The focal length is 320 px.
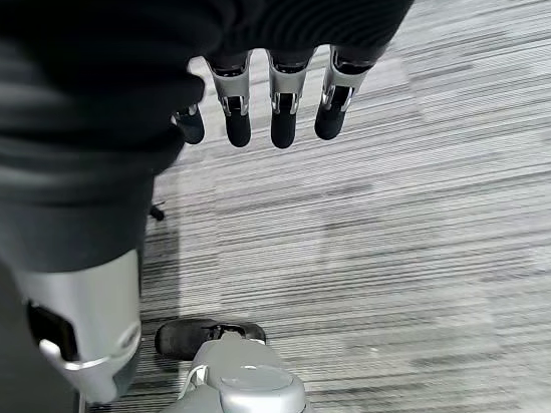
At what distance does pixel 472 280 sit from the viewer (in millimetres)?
574

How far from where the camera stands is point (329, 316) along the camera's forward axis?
58.9cm

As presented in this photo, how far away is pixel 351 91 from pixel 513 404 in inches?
24.22

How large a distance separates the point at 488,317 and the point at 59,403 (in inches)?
24.84

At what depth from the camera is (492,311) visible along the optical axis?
0.56 m

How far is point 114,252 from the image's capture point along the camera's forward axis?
2.94 inches

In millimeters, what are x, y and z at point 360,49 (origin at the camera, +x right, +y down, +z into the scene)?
(25, -46, 97)

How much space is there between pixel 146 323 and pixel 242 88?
2.047 ft

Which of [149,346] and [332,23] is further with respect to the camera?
[149,346]

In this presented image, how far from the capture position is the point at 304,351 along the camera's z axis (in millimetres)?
576

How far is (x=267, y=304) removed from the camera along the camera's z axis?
2.011 feet

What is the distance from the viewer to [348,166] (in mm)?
672

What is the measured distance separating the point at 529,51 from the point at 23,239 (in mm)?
912

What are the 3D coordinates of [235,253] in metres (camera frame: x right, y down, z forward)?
(-0.084, 0.098, 0.655)

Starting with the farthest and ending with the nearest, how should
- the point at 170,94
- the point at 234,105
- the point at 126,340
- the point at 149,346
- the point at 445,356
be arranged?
the point at 149,346
the point at 445,356
the point at 234,105
the point at 126,340
the point at 170,94

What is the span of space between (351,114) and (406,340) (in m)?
0.46

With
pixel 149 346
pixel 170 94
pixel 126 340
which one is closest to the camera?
pixel 170 94

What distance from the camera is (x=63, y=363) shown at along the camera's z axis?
83 mm

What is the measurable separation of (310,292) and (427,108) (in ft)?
1.47

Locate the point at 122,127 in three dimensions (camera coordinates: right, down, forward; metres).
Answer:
(-0.030, -0.015, 0.061)

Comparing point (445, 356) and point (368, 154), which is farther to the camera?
point (368, 154)

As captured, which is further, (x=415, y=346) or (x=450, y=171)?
(x=450, y=171)

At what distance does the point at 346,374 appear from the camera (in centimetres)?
55.5
